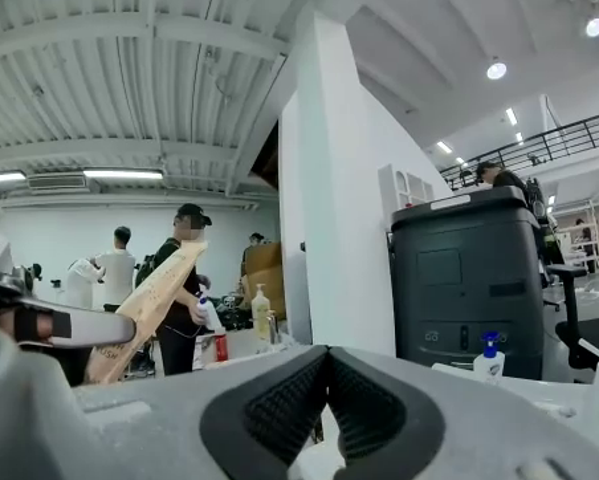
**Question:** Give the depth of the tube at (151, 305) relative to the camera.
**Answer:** 17.7 centimetres

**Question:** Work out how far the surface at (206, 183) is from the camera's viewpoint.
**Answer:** 368.1 centimetres

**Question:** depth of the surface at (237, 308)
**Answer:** 161.0 centimetres

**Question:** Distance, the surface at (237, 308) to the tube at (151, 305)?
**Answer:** 156.2 centimetres

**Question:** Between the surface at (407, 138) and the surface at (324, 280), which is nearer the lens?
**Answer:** The surface at (324, 280)

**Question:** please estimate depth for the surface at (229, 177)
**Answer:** 324.8 centimetres

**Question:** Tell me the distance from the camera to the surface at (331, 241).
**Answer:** 62.3 centimetres

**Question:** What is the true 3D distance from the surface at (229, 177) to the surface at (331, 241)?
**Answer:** 309.6 centimetres

